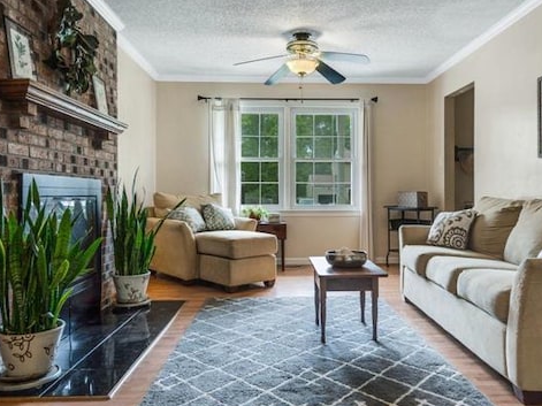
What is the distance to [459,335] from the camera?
259cm

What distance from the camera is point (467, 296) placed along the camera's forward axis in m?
2.42

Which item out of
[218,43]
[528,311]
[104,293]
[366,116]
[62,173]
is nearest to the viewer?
[528,311]

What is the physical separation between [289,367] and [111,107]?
105 inches

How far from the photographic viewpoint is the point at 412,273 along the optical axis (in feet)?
11.7

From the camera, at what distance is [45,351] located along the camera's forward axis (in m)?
2.23

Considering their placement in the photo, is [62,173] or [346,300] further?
[346,300]

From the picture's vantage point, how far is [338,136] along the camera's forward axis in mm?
5917

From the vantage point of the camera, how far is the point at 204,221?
16.3 ft

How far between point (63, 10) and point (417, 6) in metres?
2.58

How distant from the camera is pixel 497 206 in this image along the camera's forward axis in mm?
3469

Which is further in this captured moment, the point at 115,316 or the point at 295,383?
the point at 115,316

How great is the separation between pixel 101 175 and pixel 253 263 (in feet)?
5.24

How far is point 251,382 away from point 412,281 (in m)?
1.86

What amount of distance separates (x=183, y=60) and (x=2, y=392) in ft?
12.8

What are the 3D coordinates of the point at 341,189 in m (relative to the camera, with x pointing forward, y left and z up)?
(5.92, -0.94, 0.18)

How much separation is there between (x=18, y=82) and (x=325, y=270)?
1.93 meters

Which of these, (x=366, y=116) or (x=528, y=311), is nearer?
(x=528, y=311)

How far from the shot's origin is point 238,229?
4.98m

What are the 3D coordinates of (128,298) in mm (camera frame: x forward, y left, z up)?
(3604, 1127, -758)

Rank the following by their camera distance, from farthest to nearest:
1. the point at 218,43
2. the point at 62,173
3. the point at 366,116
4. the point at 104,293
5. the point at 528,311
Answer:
1. the point at 366,116
2. the point at 218,43
3. the point at 104,293
4. the point at 62,173
5. the point at 528,311

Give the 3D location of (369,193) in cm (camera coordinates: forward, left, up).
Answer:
(570, -128, 12)

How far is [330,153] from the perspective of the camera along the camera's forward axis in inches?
233
